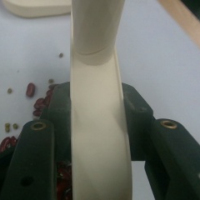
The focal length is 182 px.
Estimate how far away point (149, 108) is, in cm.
7.9
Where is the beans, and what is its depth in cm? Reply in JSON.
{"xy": [38, 104], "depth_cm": 18.5}
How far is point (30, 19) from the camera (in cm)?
24.9
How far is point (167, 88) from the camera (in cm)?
23.8
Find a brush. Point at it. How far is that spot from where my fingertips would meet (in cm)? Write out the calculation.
Where the fingertips would meet: pixel (93, 110), depth ≈ 11.2 cm
Brush: pixel (99, 125), depth ≈ 8.1 cm
Forward = object depth − fingertip depth = 8.1 − 11.2 = -3.1 cm
Right of the fingertips ≈ 0.0 cm
Down from the fingertips ≈ 0.5 cm
Straight-line distance = √(forward² + right² + down²) = √((-3.1)² + 0.0² + 0.5²) = 3.1 cm
